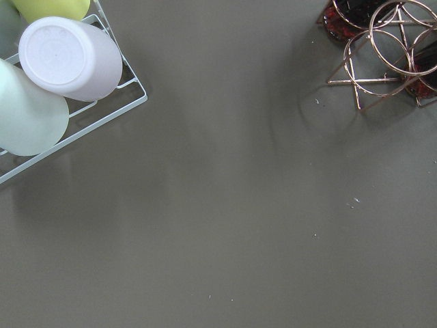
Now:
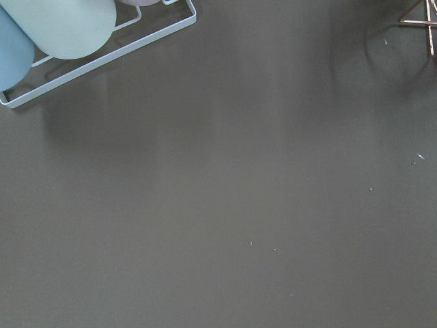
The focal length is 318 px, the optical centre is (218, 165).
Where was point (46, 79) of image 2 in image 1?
[15, 163]
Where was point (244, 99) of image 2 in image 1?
[195, 164]
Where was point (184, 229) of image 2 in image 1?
[147, 289]
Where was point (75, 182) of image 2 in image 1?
[45, 254]
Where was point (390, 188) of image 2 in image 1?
[332, 232]
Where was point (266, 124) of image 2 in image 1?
[216, 185]
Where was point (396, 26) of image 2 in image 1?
[325, 87]
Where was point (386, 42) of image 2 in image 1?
[317, 102]
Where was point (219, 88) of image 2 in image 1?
[171, 156]
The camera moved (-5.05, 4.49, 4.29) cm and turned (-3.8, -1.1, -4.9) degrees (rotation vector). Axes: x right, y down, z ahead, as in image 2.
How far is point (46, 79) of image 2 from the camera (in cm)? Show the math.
In image 1: (15, 163)
Lens distortion: small
Without the rotation = (15, 163) rotated by (3.8, 1.1, 4.9) degrees = (24, 125)
Disparity in y = 125 - 79 = 46 px
Pixels from centre = 125 - 165 = -40 px
Depth = (focal length * move down - pixels from centre * move ahead) / disparity = (318 * 4.49 - (-40) * 4.29) / 46 = (1427.82 - (-171.6)) / 46 = 1599.42 / 46 = 34.8 cm
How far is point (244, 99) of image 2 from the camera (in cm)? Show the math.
In image 1: (195, 164)
Lens distortion: small
Without the rotation = (195, 164) rotated by (3.8, 1.1, 4.9) degrees = (202, 141)
Disparity in x = 202 - 244 = -42 px
Pixels from centre = 202 - 218 = -16 px
Depth = (focal length * move right - pixels from centre * move ahead) / disparity = (318 * (-5.05) - (-16) * 4.29) / (-42) = (-1605.9 - (-68.64)) / (-42) = -1537.26 / (-42) = 36.6 cm
